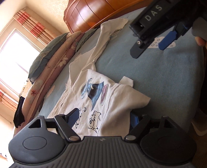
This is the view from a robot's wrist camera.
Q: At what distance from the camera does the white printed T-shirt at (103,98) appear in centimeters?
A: about 18.6 cm
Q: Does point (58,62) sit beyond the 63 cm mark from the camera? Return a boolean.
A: true
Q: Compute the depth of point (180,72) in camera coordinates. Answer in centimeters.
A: about 13.1 cm
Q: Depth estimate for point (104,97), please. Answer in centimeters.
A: about 18.1 cm
